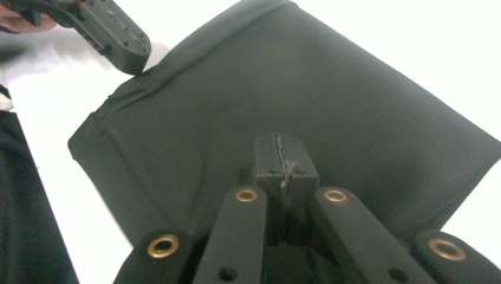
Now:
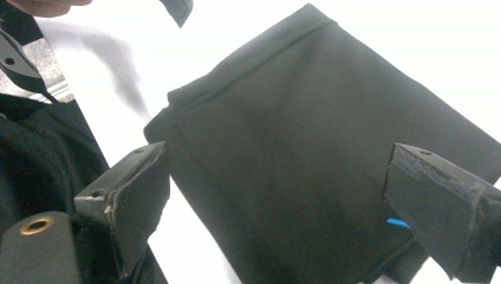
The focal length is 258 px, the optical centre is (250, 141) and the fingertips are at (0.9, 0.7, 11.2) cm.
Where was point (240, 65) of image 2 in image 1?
[183, 57]
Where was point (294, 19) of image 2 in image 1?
[248, 2]
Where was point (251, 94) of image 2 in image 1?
[191, 88]
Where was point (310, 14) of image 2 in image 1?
out of view
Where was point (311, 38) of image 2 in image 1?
[265, 21]
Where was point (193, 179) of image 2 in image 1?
[119, 187]
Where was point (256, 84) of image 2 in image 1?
[199, 77]
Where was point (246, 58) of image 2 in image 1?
[190, 48]
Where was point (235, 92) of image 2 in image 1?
[177, 86]
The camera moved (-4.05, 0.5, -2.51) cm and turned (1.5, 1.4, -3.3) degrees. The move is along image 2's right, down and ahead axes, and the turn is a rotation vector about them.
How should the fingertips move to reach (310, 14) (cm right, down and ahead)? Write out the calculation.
Same point in image 1: out of view, so can't triangulate
Depth by eye ≈ 24.8 cm
Right of the camera = (x - centre x) × depth / focal length = (310 - 250) × 24.8 / 258 = 5.8 cm
Down from the camera = (y - centre y) × depth / focal length = (14 - 141) × 24.8 / 258 = -12.2 cm
Offset = (right, down, depth) - fingertips = (5.8, -12.2, 24.8) - (0.9, 0.7, 11.2) = (4.9, -12.9, 13.6) cm
Would closing now pinch that exact spot? no
